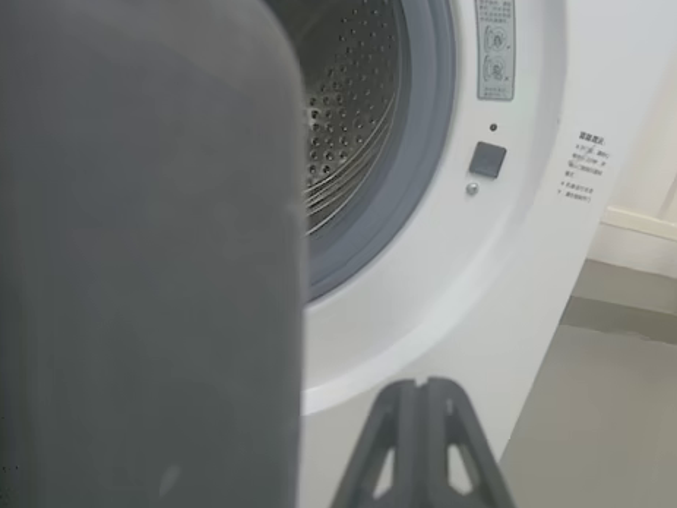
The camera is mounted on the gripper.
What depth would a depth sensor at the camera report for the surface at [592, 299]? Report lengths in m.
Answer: 1.475 metres.
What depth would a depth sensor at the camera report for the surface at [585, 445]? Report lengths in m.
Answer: 1.068 metres.
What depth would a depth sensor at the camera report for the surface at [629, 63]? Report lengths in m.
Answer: 0.462 metres.
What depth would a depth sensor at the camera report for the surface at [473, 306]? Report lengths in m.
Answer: 0.521 metres.
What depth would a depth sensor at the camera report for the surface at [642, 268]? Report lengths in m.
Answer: 1.746 metres.
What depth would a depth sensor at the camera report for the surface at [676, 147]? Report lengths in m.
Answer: 1.528 metres.
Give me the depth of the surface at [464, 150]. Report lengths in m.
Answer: 0.492 metres.
